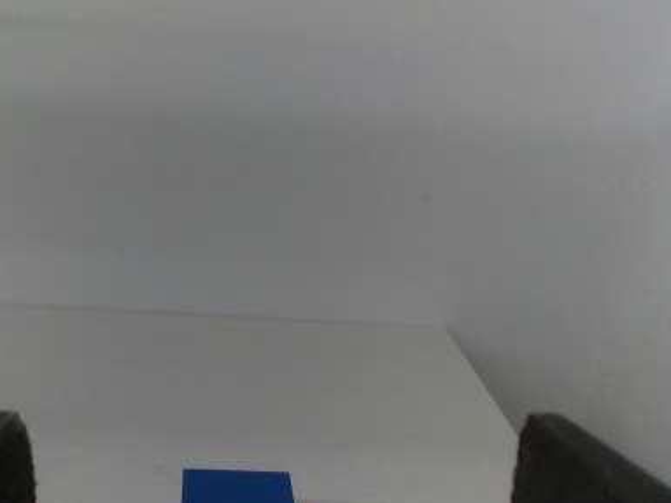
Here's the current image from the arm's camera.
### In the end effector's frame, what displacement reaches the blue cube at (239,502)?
That's 0.006 m to the left, 0.154 m down and 0.191 m forward.

